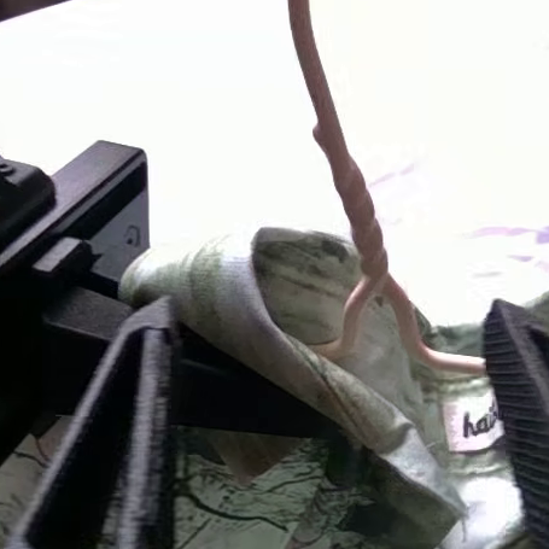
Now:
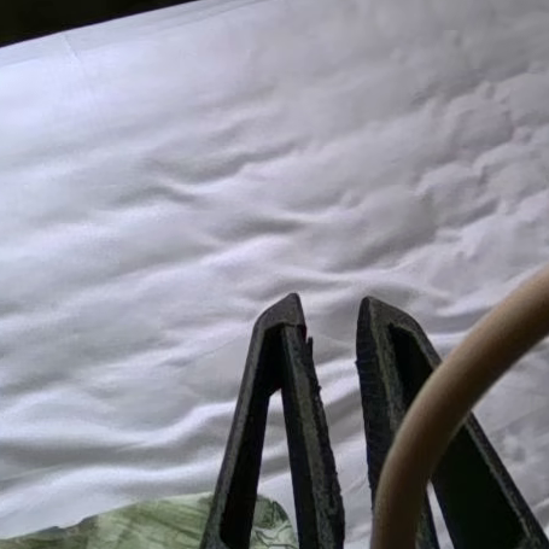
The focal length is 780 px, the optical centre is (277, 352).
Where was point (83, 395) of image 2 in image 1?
hidden
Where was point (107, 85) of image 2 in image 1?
[129, 40]
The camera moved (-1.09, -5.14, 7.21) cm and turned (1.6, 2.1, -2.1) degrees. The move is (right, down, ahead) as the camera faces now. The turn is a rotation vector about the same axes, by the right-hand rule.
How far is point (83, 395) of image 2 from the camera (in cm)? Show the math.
Match in image 1: hidden, so can't triangulate
Depth ≈ 55.5 cm
